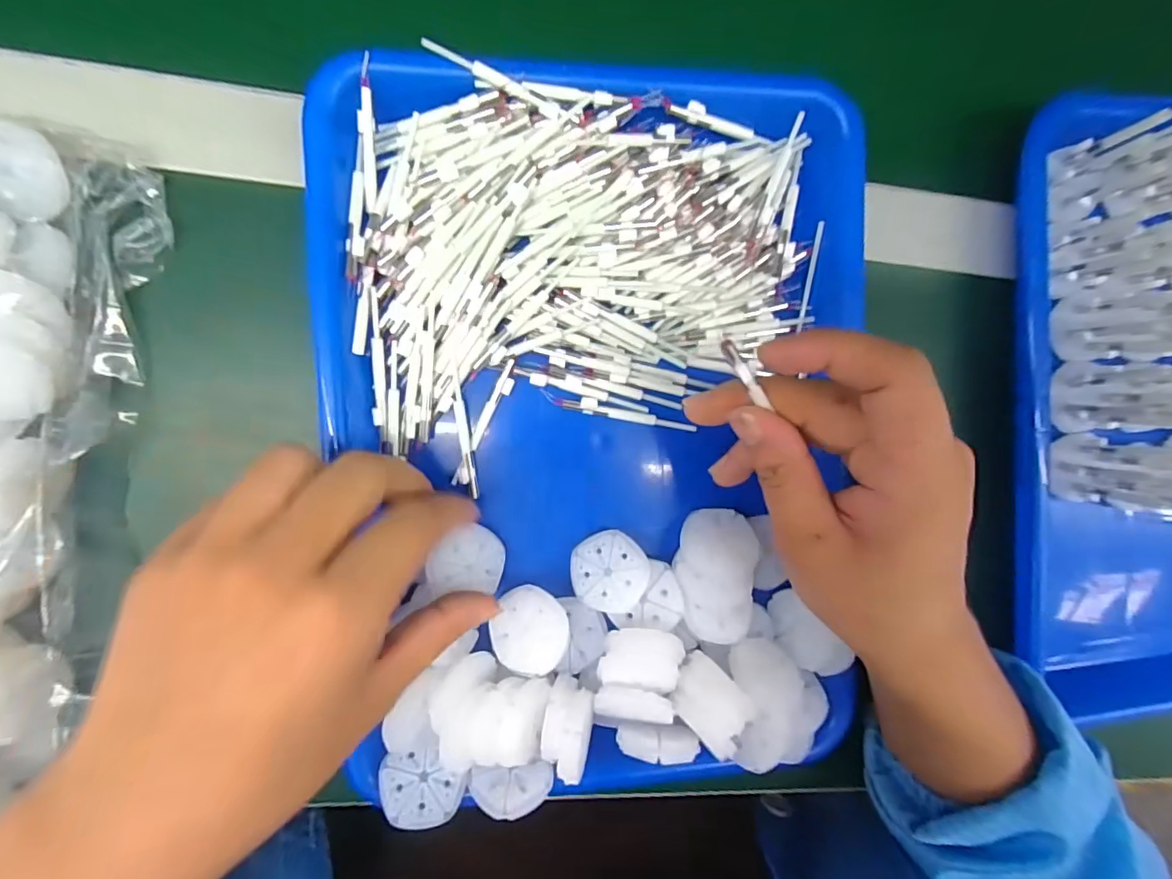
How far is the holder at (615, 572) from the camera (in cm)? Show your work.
Opposite edges: (610, 529), (610, 614)
Real size ≈ 4.2 cm
Size in pixels = 614 - 529 = 85 px
Focal length ≈ 530 px
Depth = focal length × real size / size in pixels = 530 × 4.2 / 85 = 26.2 cm
